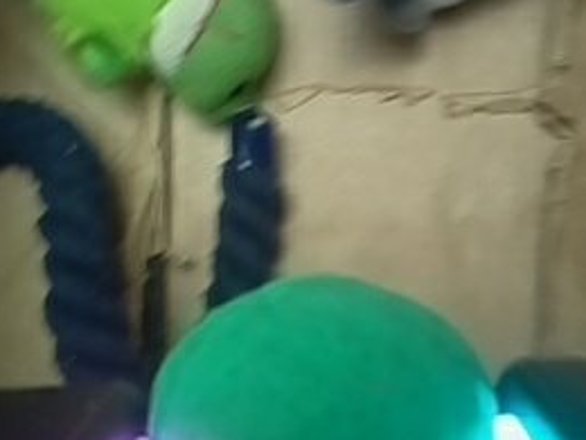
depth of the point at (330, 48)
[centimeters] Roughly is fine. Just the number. 20
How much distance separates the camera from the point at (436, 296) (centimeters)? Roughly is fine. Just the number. 20
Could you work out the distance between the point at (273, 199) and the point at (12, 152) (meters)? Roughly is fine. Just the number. 0.07
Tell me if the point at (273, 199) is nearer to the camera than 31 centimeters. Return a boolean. True
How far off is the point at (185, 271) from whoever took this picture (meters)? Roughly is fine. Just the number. 0.20
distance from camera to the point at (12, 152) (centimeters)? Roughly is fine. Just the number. 19
